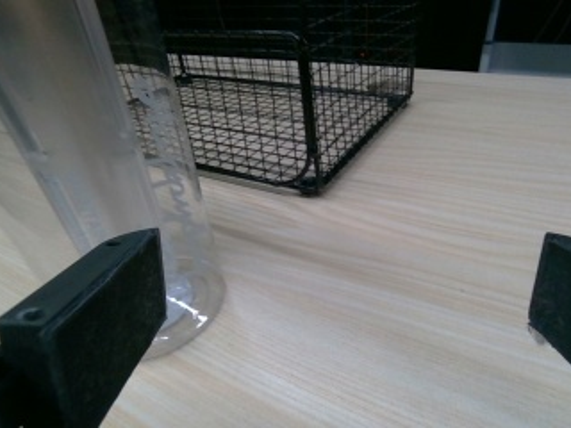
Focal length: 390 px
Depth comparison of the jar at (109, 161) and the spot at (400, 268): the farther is the spot at (400, 268).
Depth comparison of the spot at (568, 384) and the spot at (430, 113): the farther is the spot at (430, 113).
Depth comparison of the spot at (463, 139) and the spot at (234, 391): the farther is the spot at (463, 139).
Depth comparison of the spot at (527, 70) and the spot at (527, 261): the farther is the spot at (527, 70).
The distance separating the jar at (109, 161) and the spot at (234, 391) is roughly 10.3 centimeters.
